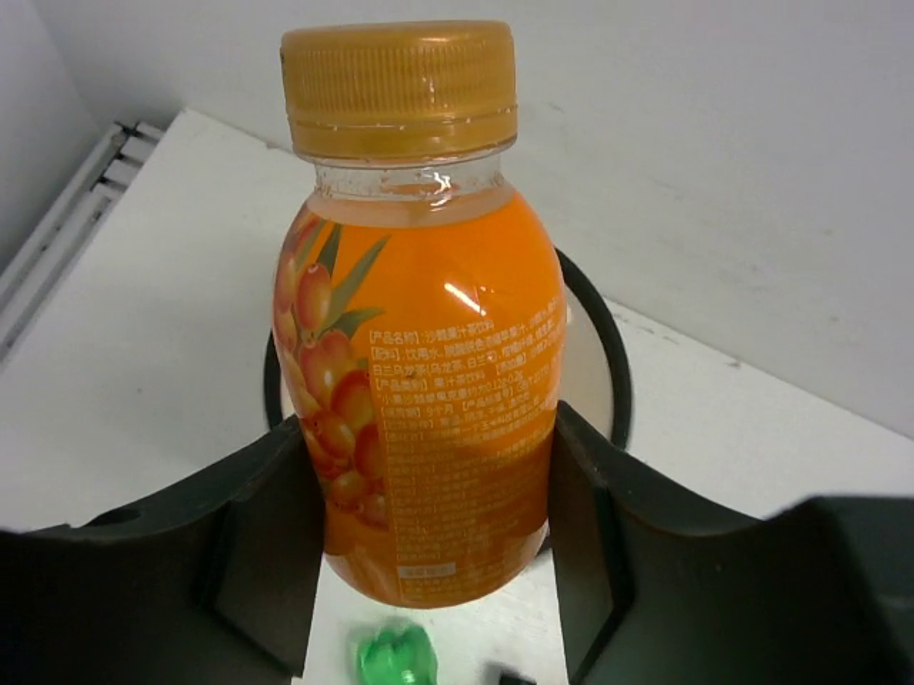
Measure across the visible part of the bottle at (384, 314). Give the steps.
Physical size ≈ 5.7 cm
Endpoints: (273, 314), (564, 314)
Size in the image = 564 - 273 = 291 px
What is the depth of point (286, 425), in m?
0.121
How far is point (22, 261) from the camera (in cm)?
49.3
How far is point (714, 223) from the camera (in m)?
0.458
